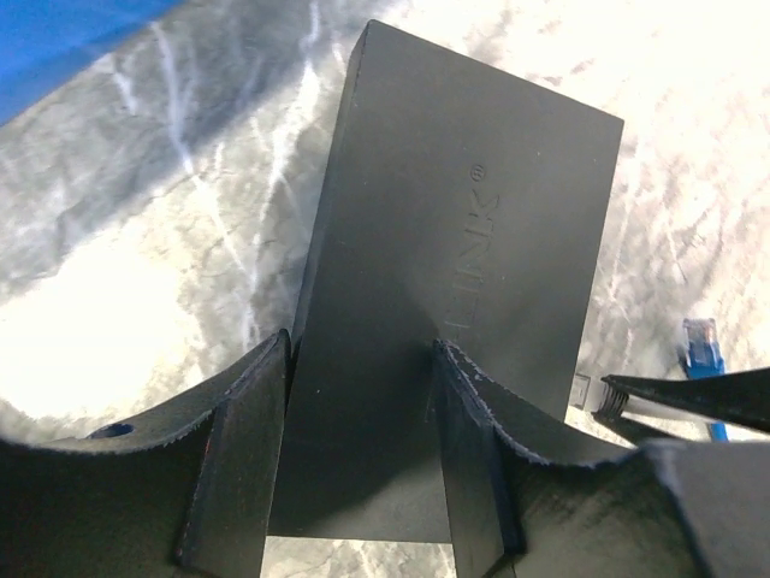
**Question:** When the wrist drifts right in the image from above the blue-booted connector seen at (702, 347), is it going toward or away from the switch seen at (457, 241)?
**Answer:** Away from.

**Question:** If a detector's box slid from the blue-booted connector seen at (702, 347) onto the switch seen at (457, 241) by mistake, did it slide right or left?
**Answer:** Left.

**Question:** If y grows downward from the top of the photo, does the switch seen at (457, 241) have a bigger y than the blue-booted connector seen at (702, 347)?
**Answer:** No.

